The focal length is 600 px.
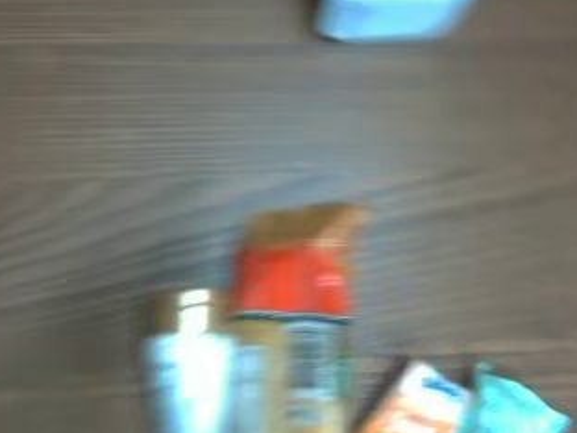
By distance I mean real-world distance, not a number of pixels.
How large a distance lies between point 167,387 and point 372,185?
189mm

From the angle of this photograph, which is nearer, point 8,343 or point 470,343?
point 8,343

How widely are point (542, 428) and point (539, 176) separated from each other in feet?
0.579

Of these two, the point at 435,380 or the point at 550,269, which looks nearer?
the point at 435,380

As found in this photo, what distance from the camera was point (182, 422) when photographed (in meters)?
0.326

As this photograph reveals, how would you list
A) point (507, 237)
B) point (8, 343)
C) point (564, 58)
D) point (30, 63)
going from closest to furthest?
point (8, 343)
point (30, 63)
point (507, 237)
point (564, 58)

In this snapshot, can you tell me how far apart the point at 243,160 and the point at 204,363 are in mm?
138

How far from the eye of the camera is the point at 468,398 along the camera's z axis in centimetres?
36.8

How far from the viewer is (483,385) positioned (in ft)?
1.223

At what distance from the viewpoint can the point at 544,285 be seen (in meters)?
0.420

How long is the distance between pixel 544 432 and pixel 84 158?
1.141ft

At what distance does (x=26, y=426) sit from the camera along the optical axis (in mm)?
356

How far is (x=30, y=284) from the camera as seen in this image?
0.369m

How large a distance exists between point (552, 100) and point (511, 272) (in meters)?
0.133

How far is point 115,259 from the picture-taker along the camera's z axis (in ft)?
1.245

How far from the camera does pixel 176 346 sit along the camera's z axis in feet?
1.090

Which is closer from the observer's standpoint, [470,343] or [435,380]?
[435,380]

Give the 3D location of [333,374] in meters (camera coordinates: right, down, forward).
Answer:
(0.025, 0.089, 0.331)

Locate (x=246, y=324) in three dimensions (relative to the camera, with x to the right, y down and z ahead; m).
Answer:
(-0.024, 0.064, 0.350)

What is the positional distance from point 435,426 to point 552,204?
185mm

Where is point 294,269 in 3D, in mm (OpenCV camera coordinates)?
(4, 30, 340)

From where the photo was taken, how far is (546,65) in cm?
44.8

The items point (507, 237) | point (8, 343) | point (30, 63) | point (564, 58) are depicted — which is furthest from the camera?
point (564, 58)
